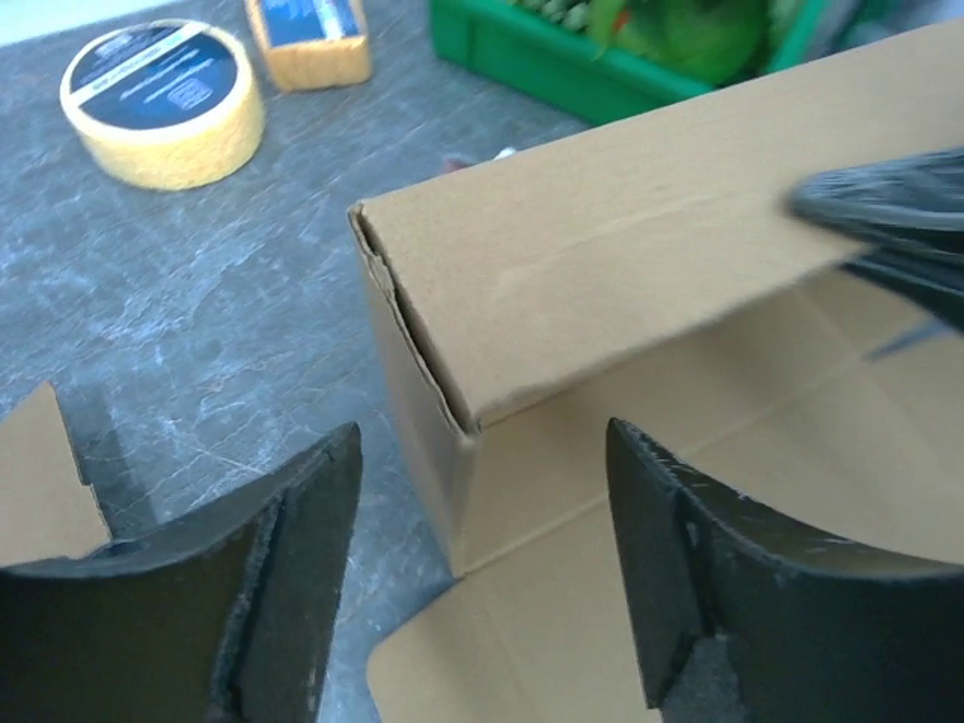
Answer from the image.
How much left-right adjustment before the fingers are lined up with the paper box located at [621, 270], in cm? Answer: Right 3.1cm
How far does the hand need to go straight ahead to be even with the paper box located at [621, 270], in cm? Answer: 1.7cm
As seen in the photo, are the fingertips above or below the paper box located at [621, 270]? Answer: Below
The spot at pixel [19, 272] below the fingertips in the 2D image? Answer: No
